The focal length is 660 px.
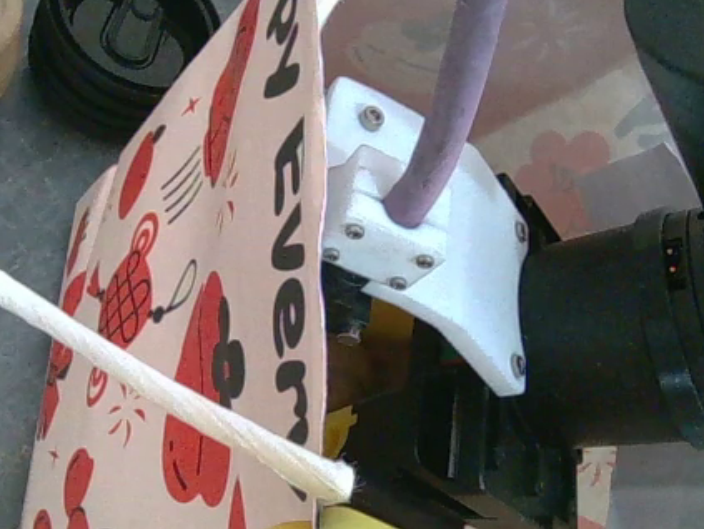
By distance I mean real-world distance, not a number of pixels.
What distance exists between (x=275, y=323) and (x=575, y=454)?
123 millimetres

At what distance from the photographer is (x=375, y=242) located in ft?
0.424

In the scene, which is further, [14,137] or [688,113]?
[14,137]

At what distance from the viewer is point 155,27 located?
13.83 inches

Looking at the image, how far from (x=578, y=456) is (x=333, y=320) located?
0.303 feet

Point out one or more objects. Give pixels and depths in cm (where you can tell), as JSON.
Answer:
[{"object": "takeout coffee", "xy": [118, 29], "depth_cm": 34.0}, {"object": "red paper bag", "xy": [185, 386]}, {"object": "white cord handle", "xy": [44, 318]}]

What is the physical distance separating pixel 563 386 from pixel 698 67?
0.299 ft

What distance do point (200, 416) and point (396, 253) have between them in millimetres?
56

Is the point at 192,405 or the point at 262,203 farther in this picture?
the point at 262,203

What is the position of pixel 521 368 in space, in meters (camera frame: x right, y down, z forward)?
(0.041, 0.026, 0.161)

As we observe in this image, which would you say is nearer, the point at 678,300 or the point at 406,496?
the point at 678,300

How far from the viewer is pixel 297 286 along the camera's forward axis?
0.323ft

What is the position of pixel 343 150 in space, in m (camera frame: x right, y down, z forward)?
(-0.002, -0.023, 0.134)

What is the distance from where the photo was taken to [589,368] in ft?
0.513

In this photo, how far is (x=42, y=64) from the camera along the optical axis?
1.073 ft

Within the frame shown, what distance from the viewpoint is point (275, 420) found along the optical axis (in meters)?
0.096

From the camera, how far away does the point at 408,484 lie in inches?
6.52

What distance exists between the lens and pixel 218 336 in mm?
119
